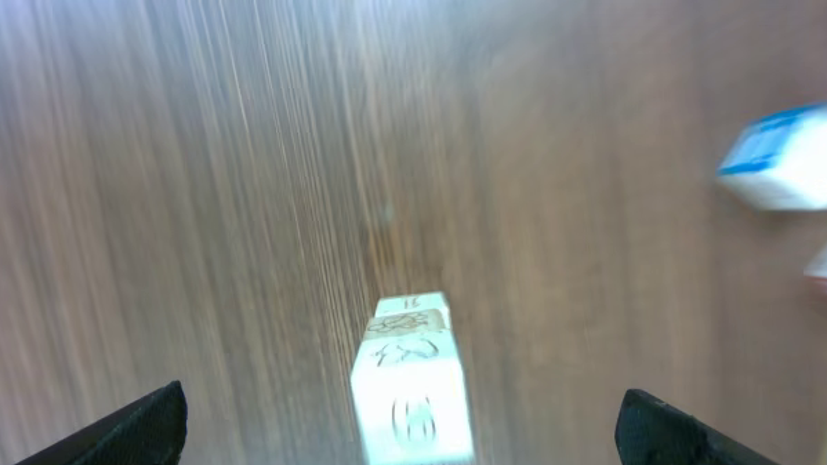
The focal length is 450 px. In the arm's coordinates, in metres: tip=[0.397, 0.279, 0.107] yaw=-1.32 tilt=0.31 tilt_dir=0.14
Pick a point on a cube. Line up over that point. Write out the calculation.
Cube: pixel (784, 166)
Where the gripper would land: (397, 349)
Error right in the picture ~ 0.158 m
Error up in the picture ~ 0.057 m
Picture right, in the arm's axes = (cos(yaw), sin(yaw)) = (cos(-1.32), sin(-1.32)) = (0.248, -0.969)
Picture up, in the arm's axes = (-sin(yaw), cos(yaw)) = (0.969, 0.248)
Move = error right * picture right + error up * picture up = 0.158 * (0.248, -0.969) + 0.057 * (0.969, 0.248) = (0.094, -0.139) m
New position = tip + move = (0.397, 0.279) + (0.094, -0.139) = (0.491, 0.140) m
Distance to move = sqrt(0.094**2 + (-0.139)**2) = 0.168 m
Lined up before moving (within 0.02 m)? 0.168 >= 0.02, so no
